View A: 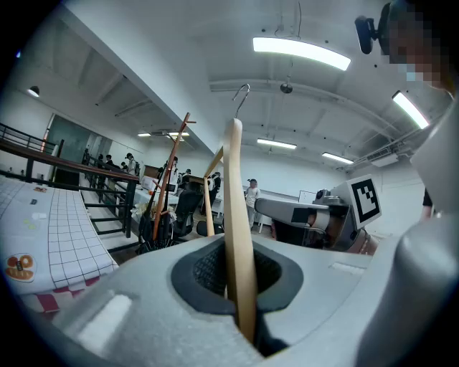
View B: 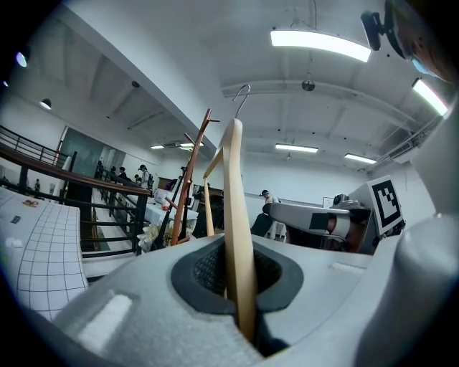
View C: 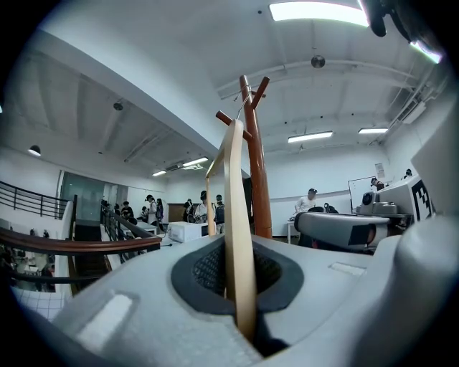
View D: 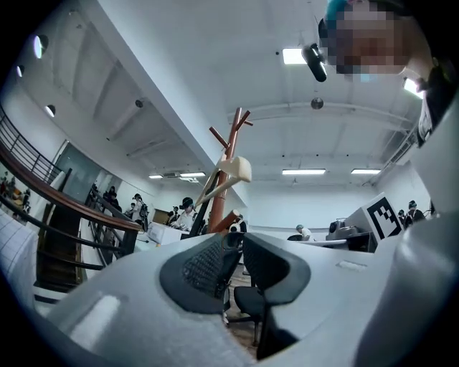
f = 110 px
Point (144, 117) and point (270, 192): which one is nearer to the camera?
point (144, 117)
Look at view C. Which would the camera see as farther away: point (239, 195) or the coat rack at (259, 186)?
the coat rack at (259, 186)
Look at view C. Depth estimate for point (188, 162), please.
roughly 3.57 m
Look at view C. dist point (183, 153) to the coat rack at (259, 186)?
roughly 4.28 m
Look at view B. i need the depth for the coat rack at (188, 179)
roughly 0.58 m
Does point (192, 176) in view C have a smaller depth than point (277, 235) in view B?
no
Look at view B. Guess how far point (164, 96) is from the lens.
roughly 0.98 m
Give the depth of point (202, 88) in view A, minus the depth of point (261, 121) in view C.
-0.74 m
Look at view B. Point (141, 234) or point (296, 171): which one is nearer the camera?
point (141, 234)
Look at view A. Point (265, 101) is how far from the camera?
roughly 2.21 m
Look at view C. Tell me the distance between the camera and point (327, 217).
roughly 0.08 m
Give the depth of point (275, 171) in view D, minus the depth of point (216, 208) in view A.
-0.76 m
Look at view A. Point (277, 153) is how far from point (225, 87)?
roughly 3.13 m
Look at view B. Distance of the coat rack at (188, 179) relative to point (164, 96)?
roughly 1.23 m
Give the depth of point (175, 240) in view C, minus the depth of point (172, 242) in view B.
0.81 m
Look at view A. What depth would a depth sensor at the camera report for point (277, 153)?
roughly 4.19 m
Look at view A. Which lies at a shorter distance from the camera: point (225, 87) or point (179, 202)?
point (179, 202)
